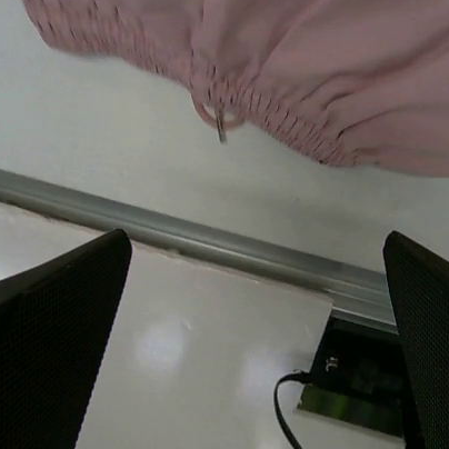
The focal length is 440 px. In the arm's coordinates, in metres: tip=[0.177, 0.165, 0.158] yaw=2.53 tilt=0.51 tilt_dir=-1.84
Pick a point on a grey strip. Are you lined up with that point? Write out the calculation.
Grey strip: at (356, 288)
Going straight down, the gripper lands at: (303, 133)
Gap right in the image ≈ 0.041 m
Gap up in the image ≈ -0.126 m
Image right, in the arm's axes = (cos(yaw), sin(yaw)) = (cos(2.53), sin(2.53)) = (-0.819, 0.574)
Image up, in the arm's axes = (-sin(yaw), cos(yaw)) = (-0.574, -0.819)
Move = gap right * image right + gap up * image up = 0.041 * (-0.819, 0.574) + (-0.126) * (-0.574, -0.819) = (0.039, 0.127) m
Target = tip + move = (0.177, 0.165) + (0.039, 0.127) = (0.216, 0.292) m
Length of the move = sqrt(0.039^2 + 0.127^2) = 0.133 m
Lined up (within 0.02 m)? 0.133 >= 0.02, so no
